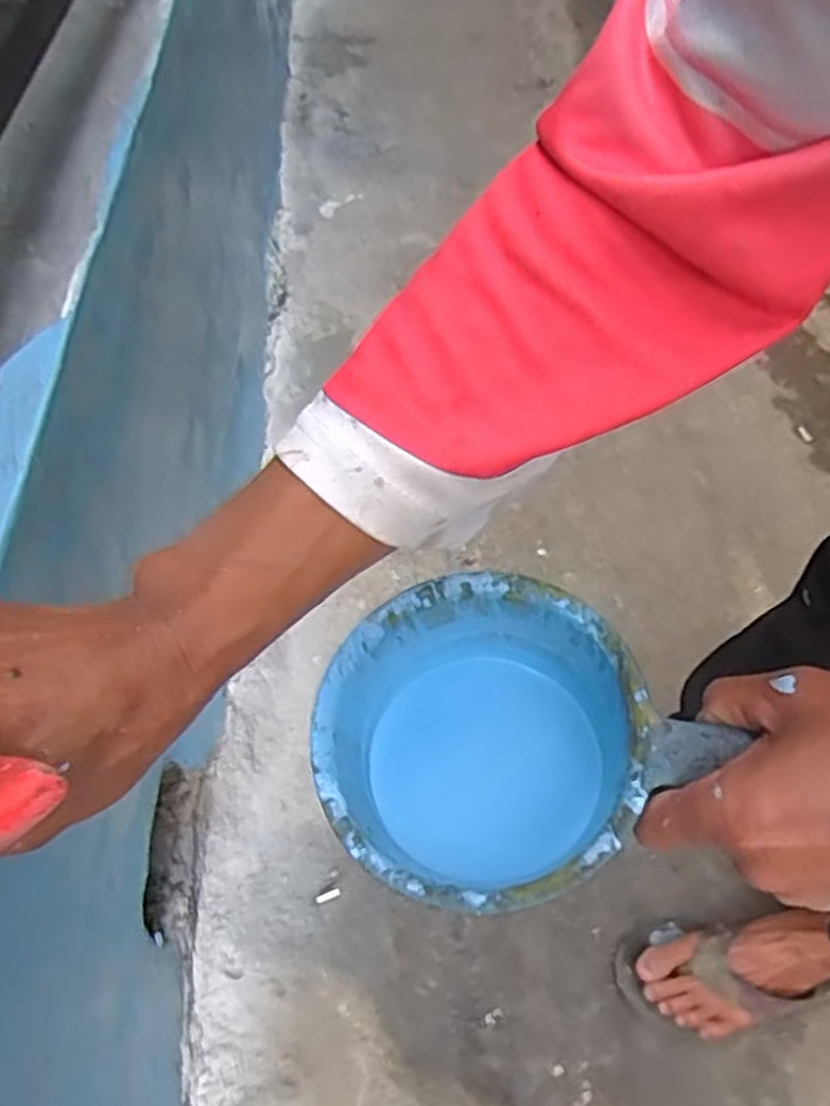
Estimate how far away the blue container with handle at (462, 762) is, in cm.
37.8
